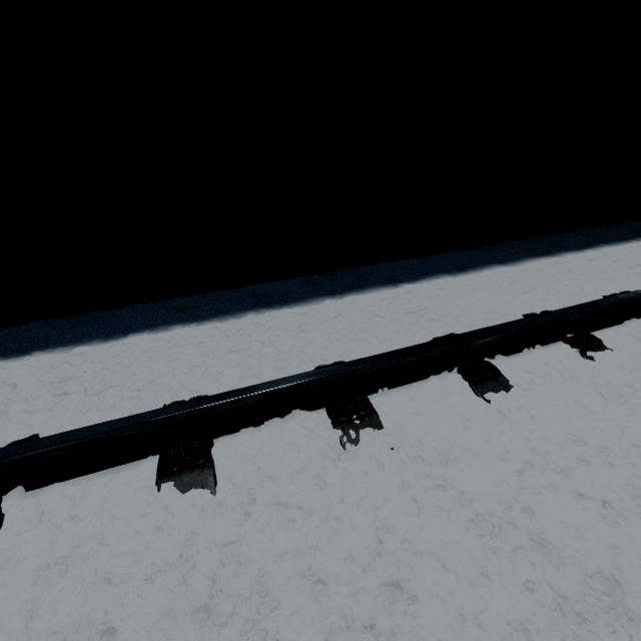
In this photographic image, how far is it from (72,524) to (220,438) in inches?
24.8

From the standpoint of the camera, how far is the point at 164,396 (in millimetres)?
1842

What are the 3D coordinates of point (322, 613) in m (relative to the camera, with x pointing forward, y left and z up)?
(1.07, -0.01, -0.98)

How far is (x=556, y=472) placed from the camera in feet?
4.80

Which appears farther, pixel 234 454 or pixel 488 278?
pixel 488 278

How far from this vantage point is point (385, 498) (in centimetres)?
138

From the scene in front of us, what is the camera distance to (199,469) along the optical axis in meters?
1.46

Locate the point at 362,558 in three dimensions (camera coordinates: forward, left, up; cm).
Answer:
(120, -16, -89)

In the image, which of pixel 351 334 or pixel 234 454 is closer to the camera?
pixel 234 454

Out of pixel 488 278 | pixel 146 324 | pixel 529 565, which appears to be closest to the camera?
pixel 529 565

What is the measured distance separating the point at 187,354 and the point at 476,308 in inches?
87.5

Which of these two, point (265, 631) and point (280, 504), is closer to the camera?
point (265, 631)

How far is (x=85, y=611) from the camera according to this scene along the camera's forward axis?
1084mm

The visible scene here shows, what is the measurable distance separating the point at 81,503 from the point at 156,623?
24.4 inches

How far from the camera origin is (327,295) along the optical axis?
3.01 meters

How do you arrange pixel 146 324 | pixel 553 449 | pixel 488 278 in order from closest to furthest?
pixel 553 449 < pixel 146 324 < pixel 488 278

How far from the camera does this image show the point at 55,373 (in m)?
2.09

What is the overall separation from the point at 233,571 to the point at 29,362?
2120 mm

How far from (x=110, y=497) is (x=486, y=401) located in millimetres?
1898

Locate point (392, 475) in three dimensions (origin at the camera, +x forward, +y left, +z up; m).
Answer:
(1.44, -0.32, -0.70)

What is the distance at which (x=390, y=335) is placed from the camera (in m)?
2.28

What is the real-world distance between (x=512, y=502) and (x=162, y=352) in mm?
2184

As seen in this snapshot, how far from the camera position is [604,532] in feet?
4.10
